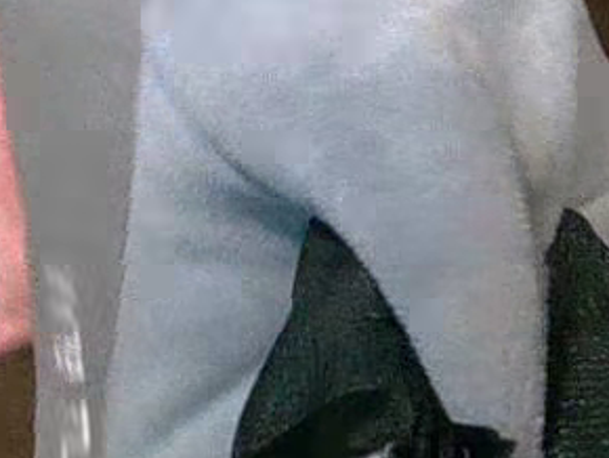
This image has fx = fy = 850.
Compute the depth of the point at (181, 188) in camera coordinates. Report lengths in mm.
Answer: approximately 97 millimeters
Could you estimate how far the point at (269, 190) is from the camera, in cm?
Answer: approximately 8.6 centimeters
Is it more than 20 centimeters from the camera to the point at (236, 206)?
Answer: no
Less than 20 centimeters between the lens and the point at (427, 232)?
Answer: yes
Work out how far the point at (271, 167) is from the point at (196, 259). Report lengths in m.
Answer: approximately 0.024 meters
